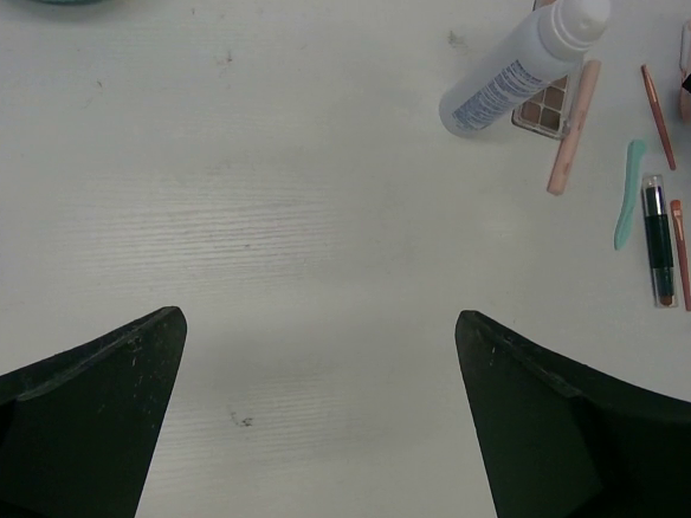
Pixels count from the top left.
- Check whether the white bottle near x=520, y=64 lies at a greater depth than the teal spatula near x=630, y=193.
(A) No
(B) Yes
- A
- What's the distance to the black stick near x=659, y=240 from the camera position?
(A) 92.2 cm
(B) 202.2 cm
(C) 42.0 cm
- C
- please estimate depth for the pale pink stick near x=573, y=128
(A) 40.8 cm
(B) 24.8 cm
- A
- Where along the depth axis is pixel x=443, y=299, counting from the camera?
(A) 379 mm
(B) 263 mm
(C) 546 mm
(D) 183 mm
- A
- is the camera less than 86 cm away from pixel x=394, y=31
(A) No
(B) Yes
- B
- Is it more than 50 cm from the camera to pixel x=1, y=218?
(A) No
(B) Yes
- A
